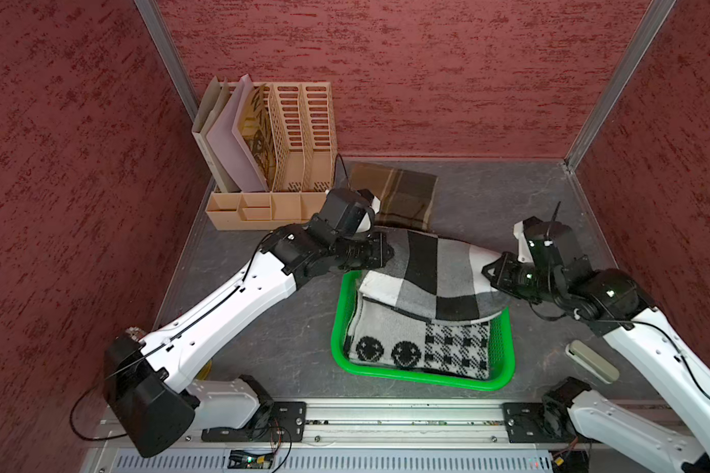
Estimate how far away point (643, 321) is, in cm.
44.5
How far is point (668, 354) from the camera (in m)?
0.44
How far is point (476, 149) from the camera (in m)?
1.25
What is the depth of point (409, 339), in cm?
81.6
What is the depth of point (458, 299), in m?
0.72
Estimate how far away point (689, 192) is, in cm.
80.8
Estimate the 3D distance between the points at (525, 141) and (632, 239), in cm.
41.7
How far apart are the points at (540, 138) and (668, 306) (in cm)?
57.8
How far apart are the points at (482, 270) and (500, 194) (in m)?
0.47
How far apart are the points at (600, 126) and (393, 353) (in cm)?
90.6
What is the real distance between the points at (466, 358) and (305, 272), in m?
0.46
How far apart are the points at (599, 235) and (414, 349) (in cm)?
70.2
